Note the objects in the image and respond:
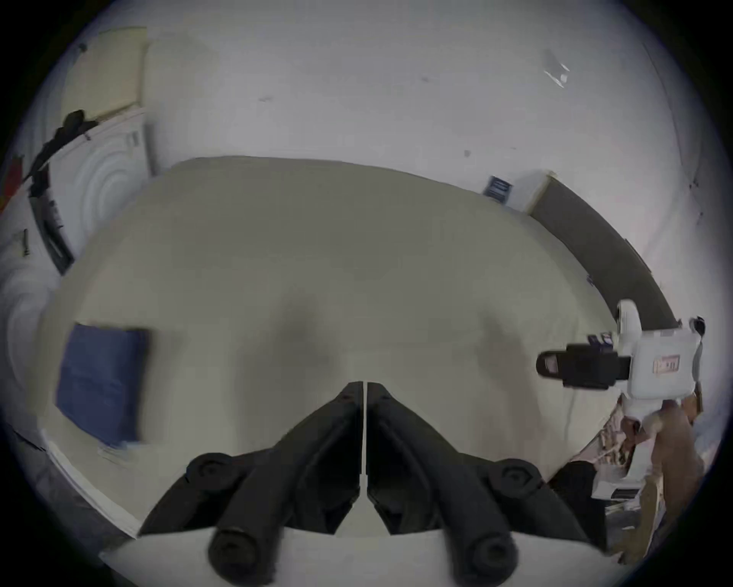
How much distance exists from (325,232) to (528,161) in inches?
53.07

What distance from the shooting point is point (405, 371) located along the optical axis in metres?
0.275

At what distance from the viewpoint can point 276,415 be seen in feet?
0.655

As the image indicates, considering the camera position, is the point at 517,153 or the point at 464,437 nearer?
the point at 464,437

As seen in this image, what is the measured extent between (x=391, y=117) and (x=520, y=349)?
0.981m

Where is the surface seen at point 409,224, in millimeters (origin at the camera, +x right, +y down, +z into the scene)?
(111, -180, 537)

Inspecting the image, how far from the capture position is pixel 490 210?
2.945 feet

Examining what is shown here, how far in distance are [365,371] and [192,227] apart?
42.9 centimetres

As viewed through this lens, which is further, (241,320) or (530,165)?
(530,165)

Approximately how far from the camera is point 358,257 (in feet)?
1.302

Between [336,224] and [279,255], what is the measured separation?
0.512 ft

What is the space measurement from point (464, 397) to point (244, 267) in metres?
0.391

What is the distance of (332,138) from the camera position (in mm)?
781

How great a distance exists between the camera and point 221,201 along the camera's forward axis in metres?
0.413

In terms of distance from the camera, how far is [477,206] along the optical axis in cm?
86.5

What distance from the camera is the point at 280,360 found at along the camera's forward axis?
241 millimetres

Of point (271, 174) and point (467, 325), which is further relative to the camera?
point (271, 174)

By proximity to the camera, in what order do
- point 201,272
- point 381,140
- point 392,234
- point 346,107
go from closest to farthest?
point 201,272 < point 392,234 < point 346,107 < point 381,140

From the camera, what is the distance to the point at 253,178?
526mm

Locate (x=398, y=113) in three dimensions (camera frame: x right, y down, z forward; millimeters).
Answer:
(136, -788, 725)

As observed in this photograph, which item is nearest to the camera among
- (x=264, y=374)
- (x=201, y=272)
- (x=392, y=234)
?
(x=264, y=374)

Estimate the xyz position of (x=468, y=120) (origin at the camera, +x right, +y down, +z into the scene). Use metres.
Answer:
(0.488, -0.839, 0.748)

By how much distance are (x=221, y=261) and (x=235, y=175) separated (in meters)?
0.406
